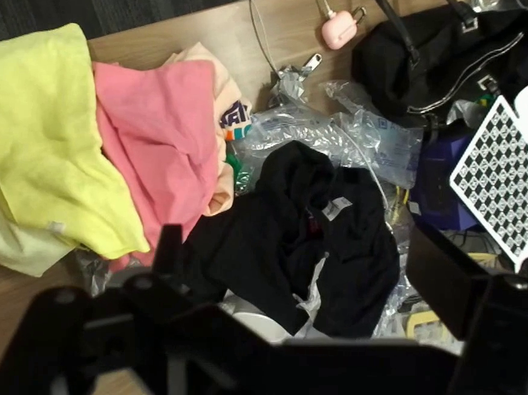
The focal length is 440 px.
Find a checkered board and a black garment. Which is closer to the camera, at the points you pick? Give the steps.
Checkered board: at (509, 183), depth: about 86.2 cm
Black garment: at (284, 232), depth: about 63.8 cm
Depths: 63.8 < 86.2
Answer: black garment
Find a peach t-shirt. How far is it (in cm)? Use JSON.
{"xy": [221, 80], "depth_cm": 65.4}
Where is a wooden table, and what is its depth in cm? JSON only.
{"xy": [236, 27], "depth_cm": 72.6}
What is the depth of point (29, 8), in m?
1.251
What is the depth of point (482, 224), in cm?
84.6
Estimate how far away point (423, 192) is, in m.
0.875
